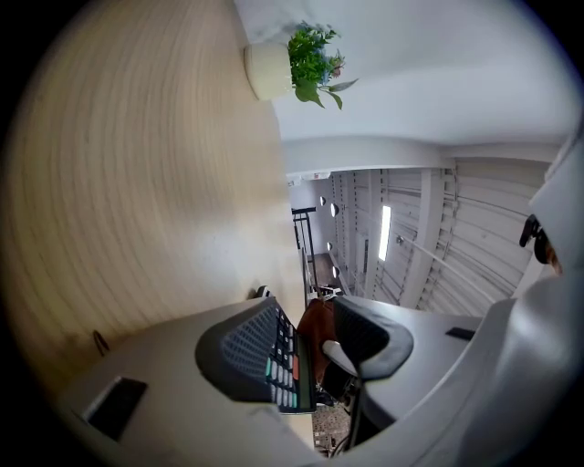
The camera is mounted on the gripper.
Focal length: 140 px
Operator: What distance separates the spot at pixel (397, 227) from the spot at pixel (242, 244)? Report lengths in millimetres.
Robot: Around 3377 millimetres.
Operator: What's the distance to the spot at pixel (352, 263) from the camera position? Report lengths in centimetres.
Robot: Around 427.7 centimetres.
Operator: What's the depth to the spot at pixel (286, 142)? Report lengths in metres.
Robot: Around 1.029 metres.
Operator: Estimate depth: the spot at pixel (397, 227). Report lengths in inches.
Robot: Around 107.0 inches.
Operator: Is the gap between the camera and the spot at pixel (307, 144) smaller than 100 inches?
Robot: Yes.
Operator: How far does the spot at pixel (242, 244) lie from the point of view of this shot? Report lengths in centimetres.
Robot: Around 13.2 centimetres.
